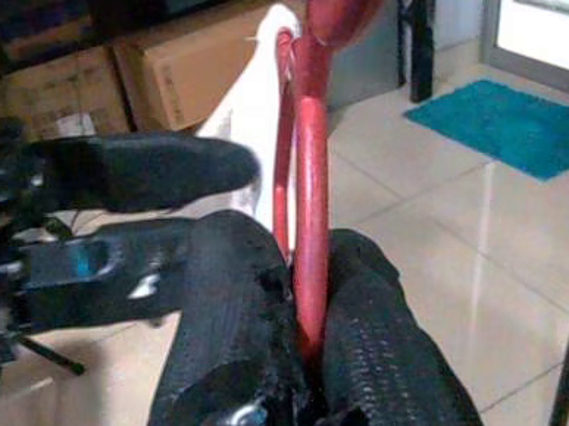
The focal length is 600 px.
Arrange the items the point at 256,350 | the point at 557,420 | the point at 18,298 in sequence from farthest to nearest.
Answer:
the point at 557,420 → the point at 18,298 → the point at 256,350

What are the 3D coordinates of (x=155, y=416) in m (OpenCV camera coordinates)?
(-0.014, 0.021, 0.062)

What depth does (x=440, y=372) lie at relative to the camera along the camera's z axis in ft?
0.217

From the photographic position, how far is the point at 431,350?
0.069m

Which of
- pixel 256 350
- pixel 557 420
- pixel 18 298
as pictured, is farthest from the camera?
pixel 557 420

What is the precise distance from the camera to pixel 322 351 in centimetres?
7.1

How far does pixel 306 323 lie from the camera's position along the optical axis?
7.2 cm

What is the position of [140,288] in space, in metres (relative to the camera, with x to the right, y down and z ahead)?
(-0.037, 0.019, 0.151)

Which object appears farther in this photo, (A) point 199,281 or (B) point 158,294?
(B) point 158,294

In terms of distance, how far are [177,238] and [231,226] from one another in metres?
0.072

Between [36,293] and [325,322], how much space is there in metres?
0.099

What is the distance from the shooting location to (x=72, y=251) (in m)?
0.150

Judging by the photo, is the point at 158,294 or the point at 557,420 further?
the point at 557,420

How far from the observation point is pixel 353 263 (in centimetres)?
8.1

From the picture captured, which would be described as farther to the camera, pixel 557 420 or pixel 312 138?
pixel 557 420

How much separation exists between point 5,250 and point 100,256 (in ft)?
0.078

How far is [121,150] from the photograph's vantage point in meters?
0.187

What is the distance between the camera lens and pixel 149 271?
150 mm

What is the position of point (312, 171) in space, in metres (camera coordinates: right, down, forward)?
(0.004, -0.006, 0.082)

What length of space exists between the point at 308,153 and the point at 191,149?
11.3cm

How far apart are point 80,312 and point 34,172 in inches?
1.72

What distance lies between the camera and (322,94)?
0.081m
